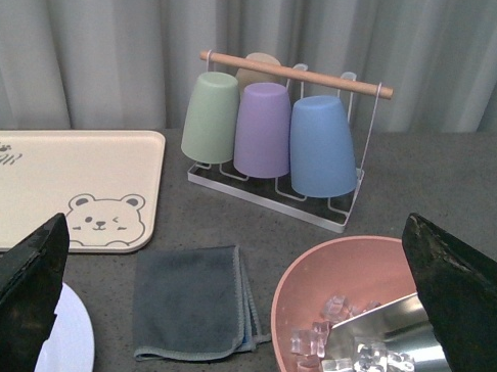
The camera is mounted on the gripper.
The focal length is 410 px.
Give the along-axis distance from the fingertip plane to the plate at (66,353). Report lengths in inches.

roughly 5.4 in

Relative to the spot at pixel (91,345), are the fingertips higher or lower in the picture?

higher

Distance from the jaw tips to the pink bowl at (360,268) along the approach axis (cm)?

roughly 18.8 cm

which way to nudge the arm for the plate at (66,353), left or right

left

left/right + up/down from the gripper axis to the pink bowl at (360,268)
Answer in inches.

5.8 in to the right; 9.0 in down

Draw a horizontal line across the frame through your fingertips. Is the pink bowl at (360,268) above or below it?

below

